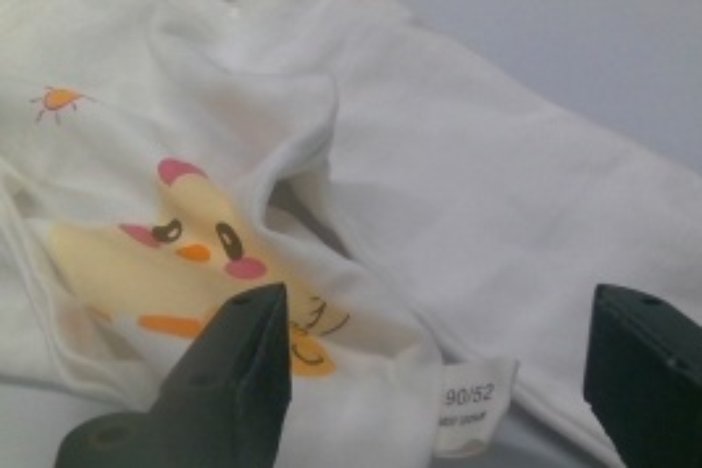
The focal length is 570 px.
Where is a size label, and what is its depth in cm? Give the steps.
Location: (466, 408)
Edges: (470, 457), (480, 360)
Apparent span = sqrt((480 - 470)**2 + (457 - 360)**2) = 98 px
True span ~ 2.2 cm
Depth = focal length * true span / apparent span = 570 * 2.2 / 98 = 12.8 cm
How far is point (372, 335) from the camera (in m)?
0.155
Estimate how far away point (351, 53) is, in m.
0.241
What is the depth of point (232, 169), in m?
0.199
